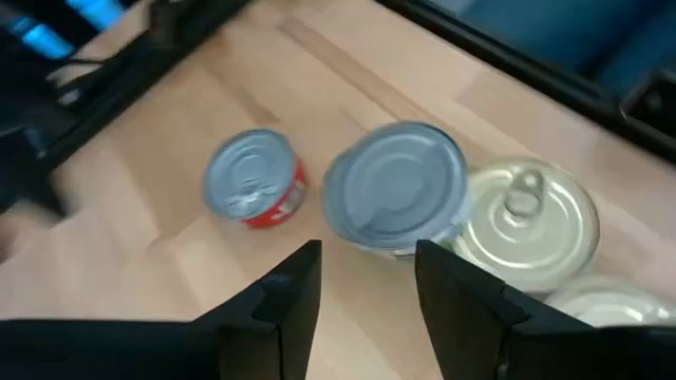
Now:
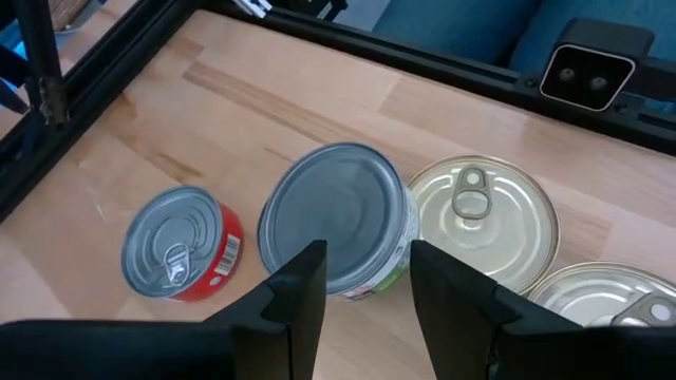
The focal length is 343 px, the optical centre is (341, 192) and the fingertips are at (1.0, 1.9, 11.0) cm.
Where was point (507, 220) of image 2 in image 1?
[552, 225]
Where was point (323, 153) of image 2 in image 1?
[398, 129]
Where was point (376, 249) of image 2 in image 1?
[428, 222]
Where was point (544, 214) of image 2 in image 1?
[589, 228]
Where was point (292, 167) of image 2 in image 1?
[365, 135]
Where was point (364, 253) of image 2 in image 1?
[418, 222]
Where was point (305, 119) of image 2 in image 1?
[384, 92]
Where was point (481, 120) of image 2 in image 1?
[552, 127]
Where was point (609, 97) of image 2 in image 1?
out of view
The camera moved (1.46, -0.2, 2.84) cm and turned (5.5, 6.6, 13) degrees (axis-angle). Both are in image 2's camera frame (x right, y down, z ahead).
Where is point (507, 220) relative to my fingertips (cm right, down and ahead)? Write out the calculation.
Same point in image 1: (552, 225)
Lens distortion: small
With the camera's turn undone = (552, 225) rotated by (-5.5, -6.6, -13) degrees = (508, 214)
Disparity in y = 214 - 220 = -6 px, too small to triangulate
Estimated depth ≈ 18.2 cm
Right of the camera = (x - centre x) * depth / focal length = (507 - 341) * 18.2 / 343 = 8.8 cm
Down from the camera = (y - centre y) * depth / focal length = (220 - 192) * 18.2 / 343 = 1.5 cm
Offset = (right, down, depth) - fingertips = (8.8, 1.5, 18.2) - (1.0, 1.9, 11.0) = (7.8, -0.4, 7.2) cm
Would the fingertips close on that exact spot? no
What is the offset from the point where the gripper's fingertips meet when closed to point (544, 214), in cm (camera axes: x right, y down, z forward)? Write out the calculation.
Same point in image 1: (589, 228)
Lens distortion: small
With the camera's turn undone = (589, 228) rotated by (-5.5, -6.6, -13) degrees = (540, 209)
Disparity in y = 209 - 214 = -5 px, too small to triangulate
Estimated depth ≈ 17.4 cm
Right of the camera = (x - centre x) * depth / focal length = (544 - 341) * 17.4 / 343 = 10.3 cm
Down from the camera = (y - centre y) * depth / focal length = (214 - 192) * 17.4 / 343 = 1.1 cm
Offset = (right, down, depth) - fingertips = (10.3, 1.1, 17.4) - (1.0, 1.9, 11.0) = (9.3, -0.8, 6.4) cm
Would the fingertips close on that exact spot? no
